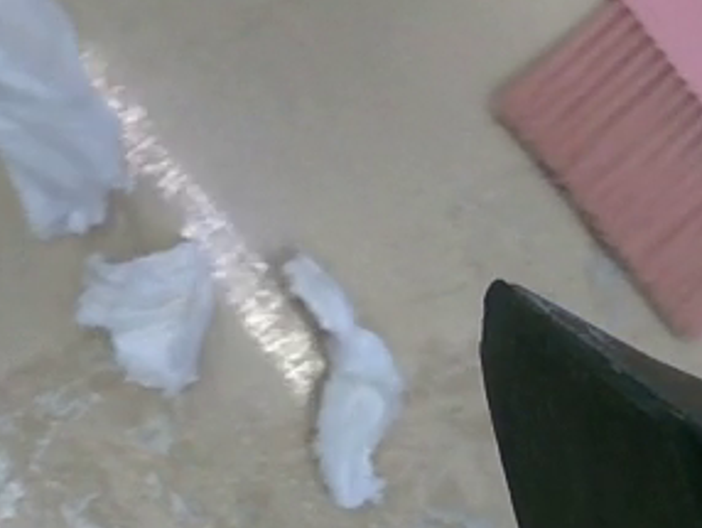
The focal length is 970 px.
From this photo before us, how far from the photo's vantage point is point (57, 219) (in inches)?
12.05

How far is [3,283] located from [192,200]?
2.74 inches

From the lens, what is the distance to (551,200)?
368mm

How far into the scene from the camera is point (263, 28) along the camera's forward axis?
33.0 centimetres

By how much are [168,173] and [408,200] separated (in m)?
0.087

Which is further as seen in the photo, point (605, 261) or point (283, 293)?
point (605, 261)

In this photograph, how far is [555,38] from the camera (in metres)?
0.364

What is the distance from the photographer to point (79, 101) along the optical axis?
0.278m

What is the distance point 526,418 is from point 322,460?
0.222m

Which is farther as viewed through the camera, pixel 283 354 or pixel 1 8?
pixel 283 354

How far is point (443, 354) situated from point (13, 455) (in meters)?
0.155

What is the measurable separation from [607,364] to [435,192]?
24.1 centimetres

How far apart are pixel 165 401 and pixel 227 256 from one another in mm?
54

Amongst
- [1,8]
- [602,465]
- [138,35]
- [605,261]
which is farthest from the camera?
[605,261]

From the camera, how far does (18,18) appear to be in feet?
0.967

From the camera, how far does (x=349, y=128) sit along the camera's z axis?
34.3 cm

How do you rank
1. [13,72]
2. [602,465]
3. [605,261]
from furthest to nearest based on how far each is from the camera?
1. [605,261]
2. [13,72]
3. [602,465]

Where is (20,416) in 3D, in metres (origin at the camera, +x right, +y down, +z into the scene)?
(-0.111, 0.051, 0.318)

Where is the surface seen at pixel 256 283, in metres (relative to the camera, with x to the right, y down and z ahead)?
(-0.033, 0.007, 0.338)

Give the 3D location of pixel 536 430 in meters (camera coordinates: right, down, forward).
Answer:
(0.022, 0.020, 0.126)

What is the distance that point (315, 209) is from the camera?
1.121 feet

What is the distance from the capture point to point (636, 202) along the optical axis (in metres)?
0.377

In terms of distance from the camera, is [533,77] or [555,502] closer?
[555,502]
